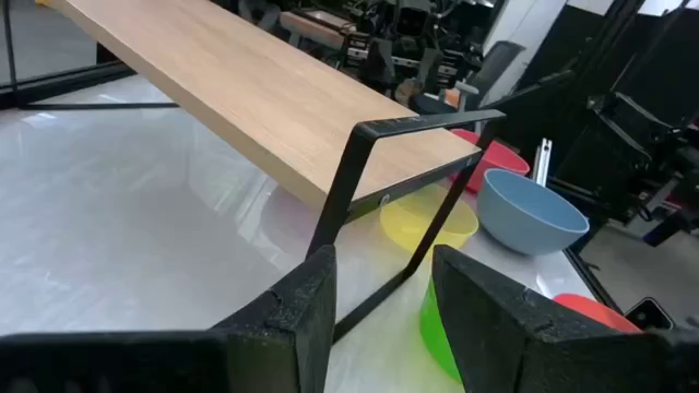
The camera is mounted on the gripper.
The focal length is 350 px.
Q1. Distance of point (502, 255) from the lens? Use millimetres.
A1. 479 millimetres.

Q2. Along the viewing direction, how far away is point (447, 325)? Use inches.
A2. 3.7 inches.

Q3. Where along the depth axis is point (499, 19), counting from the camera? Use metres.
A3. 3.450 metres.

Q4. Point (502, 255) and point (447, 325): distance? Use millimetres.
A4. 427 millimetres.

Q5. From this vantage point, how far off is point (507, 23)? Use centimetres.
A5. 345.8 centimetres.

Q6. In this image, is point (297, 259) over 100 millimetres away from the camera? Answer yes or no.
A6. Yes.

